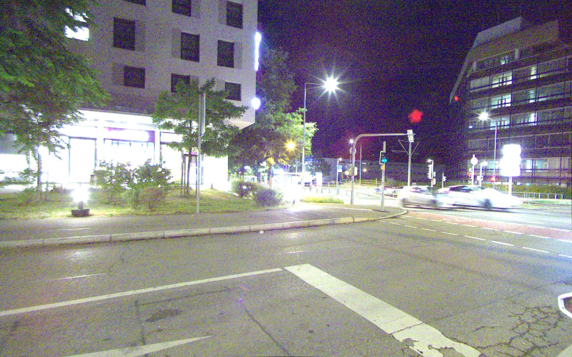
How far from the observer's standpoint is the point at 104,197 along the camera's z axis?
38.4 feet

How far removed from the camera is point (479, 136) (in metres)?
56.8

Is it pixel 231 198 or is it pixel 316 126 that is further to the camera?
pixel 316 126

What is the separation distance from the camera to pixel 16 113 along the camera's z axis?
8696 millimetres

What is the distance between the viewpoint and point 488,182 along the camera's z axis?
167ft

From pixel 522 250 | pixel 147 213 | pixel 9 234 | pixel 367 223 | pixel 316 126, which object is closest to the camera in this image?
pixel 9 234

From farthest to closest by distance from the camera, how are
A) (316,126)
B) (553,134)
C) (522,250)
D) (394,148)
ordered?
(553,134) > (394,148) > (316,126) > (522,250)

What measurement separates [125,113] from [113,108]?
792 millimetres

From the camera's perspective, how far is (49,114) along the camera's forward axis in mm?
9549

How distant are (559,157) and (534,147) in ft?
11.9

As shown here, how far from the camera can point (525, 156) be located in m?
50.5

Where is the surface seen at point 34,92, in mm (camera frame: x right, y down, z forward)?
(-7942, -2658, 9167)

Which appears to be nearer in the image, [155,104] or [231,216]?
[231,216]

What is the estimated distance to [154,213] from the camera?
8642 millimetres

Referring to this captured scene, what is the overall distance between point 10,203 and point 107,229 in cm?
530

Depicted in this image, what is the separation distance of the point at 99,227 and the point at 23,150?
412 cm

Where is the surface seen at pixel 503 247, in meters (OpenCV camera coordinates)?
(4.94, 1.48, 6.73)

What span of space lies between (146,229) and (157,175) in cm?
488

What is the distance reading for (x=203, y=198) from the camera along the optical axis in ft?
44.2

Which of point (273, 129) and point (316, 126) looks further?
point (316, 126)

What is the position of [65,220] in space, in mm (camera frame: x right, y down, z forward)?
(-5426, 939, 7131)

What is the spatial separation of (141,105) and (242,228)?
49.6 feet

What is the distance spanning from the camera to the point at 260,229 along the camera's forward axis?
321 inches
